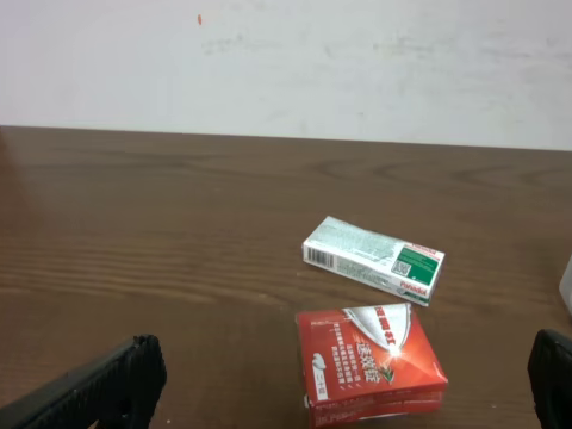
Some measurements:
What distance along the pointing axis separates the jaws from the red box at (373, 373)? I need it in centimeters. About 9.7 cm.
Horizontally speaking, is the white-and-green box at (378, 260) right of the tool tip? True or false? True.
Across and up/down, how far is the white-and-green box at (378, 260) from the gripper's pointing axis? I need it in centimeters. You'd move 3.5 cm right and 10.9 cm down.
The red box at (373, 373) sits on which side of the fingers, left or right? From what I can see, right.
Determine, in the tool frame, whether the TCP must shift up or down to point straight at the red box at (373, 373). Go down.
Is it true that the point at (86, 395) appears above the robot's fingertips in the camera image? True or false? False.
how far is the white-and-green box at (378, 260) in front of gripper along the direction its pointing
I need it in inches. 8.3 in or so.
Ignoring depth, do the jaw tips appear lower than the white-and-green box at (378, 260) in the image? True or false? True.
